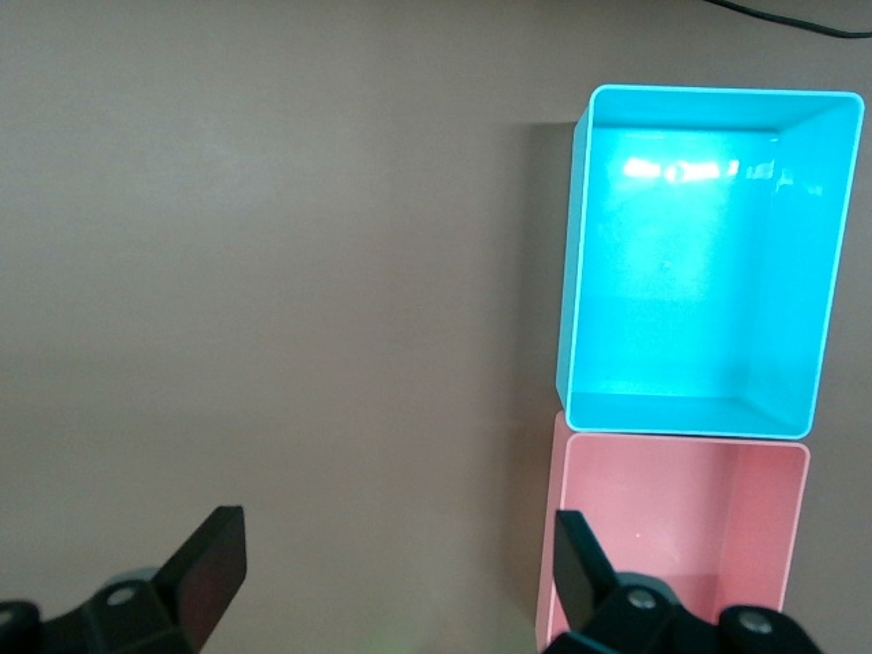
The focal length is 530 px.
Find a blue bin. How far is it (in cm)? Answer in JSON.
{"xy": [710, 194], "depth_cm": 57.4}
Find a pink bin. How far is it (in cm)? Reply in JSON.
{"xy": [698, 514], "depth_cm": 63.1}
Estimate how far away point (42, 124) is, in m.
0.57
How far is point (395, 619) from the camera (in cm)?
66.5
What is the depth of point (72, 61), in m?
0.56
